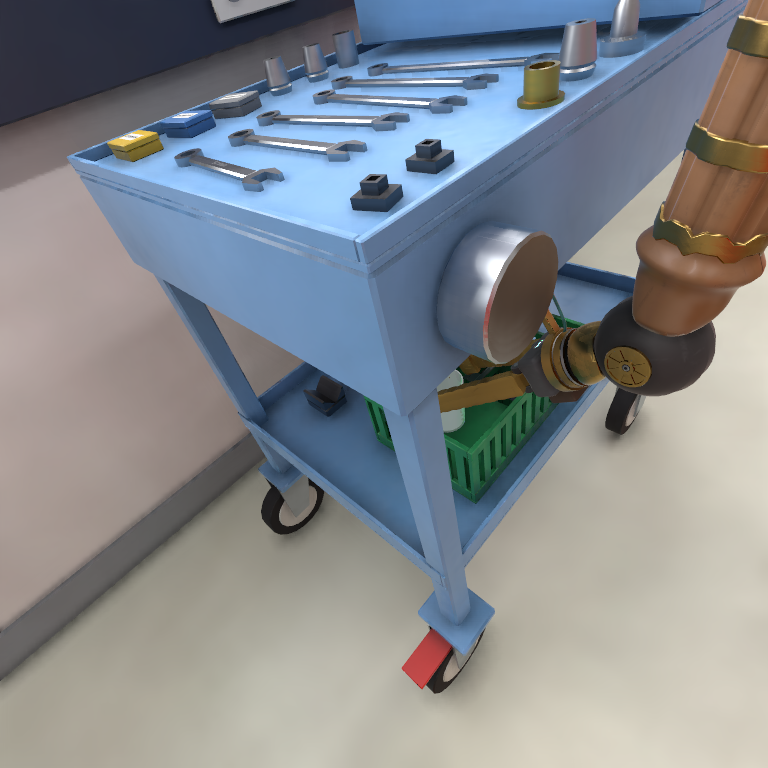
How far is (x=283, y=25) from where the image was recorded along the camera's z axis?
791 millimetres

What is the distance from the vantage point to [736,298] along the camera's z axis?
1325 mm

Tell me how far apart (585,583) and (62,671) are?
3.485 feet

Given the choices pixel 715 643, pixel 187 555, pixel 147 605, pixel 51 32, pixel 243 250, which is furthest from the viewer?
pixel 187 555

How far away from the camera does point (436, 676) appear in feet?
2.269

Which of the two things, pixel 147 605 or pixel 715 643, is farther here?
pixel 147 605

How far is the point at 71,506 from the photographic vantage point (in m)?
0.910

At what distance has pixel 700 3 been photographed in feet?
1.384

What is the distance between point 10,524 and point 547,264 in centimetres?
102.6

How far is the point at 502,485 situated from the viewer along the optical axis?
0.659 m

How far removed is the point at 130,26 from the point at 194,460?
82.5 centimetres

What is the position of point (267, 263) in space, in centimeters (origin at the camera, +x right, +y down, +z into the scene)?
(-8.3, -8.6, 32.1)

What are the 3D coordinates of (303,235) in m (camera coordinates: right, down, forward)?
(-0.047, -0.087, 0.264)

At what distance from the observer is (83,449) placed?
883 mm

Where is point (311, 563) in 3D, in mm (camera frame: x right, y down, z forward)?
(-159, 393, 988)

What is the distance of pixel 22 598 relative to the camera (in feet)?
2.986

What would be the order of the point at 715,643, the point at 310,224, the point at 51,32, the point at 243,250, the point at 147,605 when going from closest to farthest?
1. the point at 310,224
2. the point at 243,250
3. the point at 51,32
4. the point at 715,643
5. the point at 147,605

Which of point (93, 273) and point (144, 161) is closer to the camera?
point (144, 161)

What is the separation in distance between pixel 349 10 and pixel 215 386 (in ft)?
2.771

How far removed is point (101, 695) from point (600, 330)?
3.592 feet

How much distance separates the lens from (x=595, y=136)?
1.202 ft

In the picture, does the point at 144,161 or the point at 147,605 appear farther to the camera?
the point at 147,605

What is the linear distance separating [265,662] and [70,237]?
832 mm
